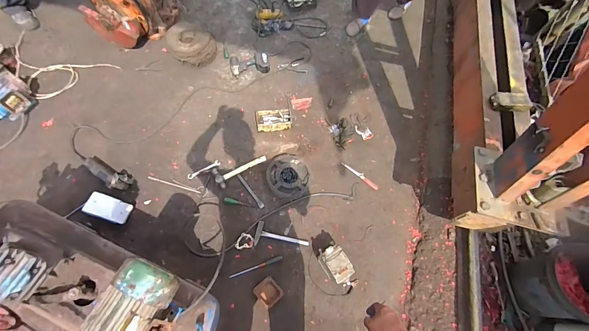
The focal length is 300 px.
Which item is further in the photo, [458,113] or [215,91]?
[215,91]

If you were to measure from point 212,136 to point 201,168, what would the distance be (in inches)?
8.15

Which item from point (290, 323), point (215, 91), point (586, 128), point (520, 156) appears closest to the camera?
point (586, 128)

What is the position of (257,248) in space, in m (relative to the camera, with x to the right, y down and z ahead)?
(-0.183, 0.408, 1.473)

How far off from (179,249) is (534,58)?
2496mm

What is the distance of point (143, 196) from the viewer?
1.533 m

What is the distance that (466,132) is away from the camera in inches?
57.55

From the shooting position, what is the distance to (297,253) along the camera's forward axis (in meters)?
1.489

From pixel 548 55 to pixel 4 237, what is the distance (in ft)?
9.182

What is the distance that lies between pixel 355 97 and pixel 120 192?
56.78 inches

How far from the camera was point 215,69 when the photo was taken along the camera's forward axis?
1.888 m

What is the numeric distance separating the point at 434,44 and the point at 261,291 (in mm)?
2015

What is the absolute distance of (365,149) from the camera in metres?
1.766

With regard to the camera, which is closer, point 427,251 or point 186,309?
point 186,309

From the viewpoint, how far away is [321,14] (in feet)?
7.274

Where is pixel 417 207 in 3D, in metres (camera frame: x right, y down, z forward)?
(0.668, 0.231, 1.622)

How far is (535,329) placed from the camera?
4.568ft

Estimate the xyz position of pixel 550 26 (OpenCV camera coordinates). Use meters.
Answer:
(1.684, -0.915, 1.965)

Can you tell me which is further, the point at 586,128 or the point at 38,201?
the point at 38,201

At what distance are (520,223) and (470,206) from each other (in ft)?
0.770

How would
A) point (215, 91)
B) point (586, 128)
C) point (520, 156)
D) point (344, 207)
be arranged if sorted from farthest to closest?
1. point (215, 91)
2. point (344, 207)
3. point (520, 156)
4. point (586, 128)

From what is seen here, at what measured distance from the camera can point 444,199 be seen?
1581mm

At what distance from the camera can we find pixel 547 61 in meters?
1.905
